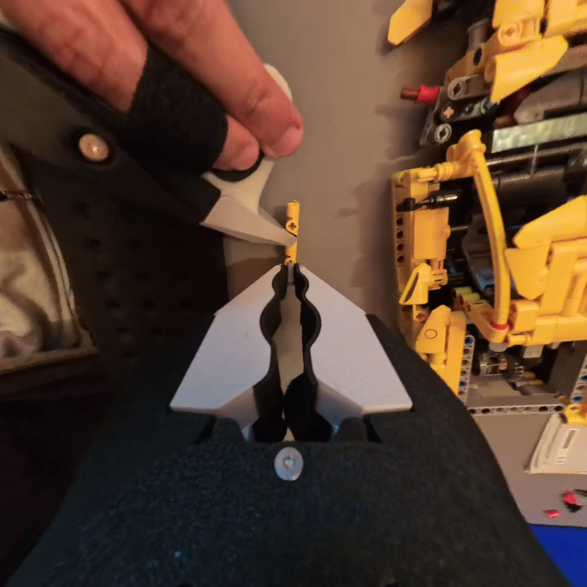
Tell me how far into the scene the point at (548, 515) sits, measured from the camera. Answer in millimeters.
The point at (548, 515) sits about 258 millimeters away.

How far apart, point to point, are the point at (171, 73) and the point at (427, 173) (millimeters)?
About 100 millimeters apart.

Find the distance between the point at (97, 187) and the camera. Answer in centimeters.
Somewhere near 13.9 centimeters.

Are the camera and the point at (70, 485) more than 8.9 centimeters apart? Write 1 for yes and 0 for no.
1

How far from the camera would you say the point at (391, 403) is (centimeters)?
Somewhere near 6.5 centimeters.

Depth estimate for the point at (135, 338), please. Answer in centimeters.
Around 18.2 centimeters.

